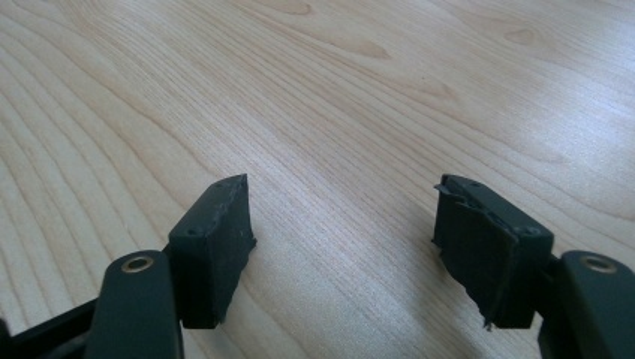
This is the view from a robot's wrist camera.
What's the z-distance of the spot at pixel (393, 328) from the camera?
About 93 millimetres
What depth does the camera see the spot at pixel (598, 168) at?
About 121 millimetres
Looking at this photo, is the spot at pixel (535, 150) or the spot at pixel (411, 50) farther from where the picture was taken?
The spot at pixel (411, 50)
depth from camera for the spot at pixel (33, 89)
About 142 millimetres
